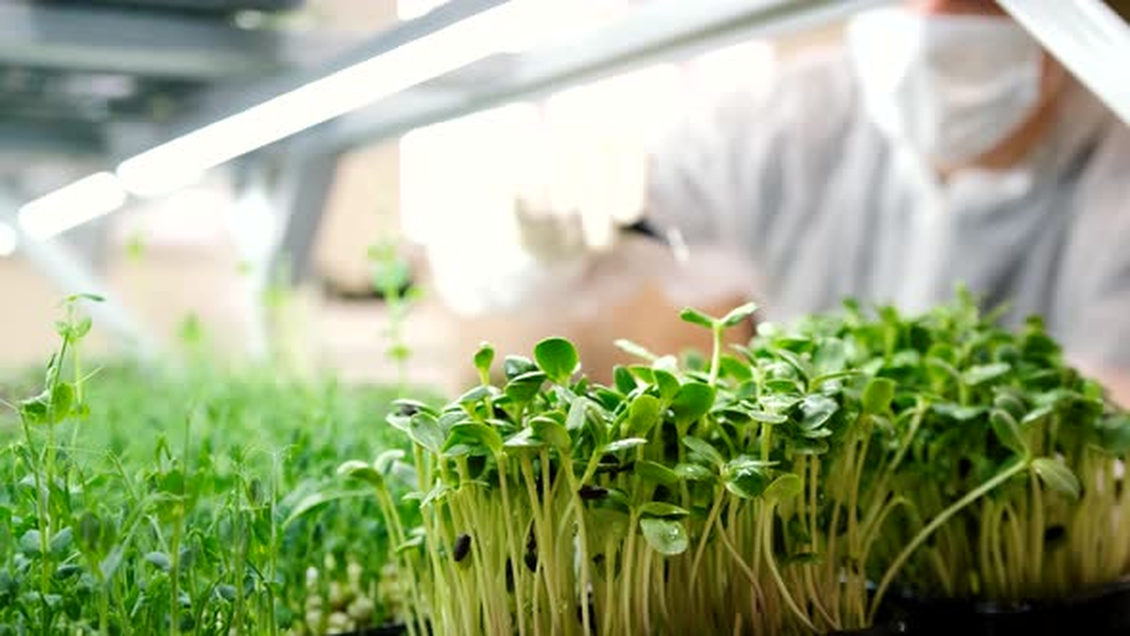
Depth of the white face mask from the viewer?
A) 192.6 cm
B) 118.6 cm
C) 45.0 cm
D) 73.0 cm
B
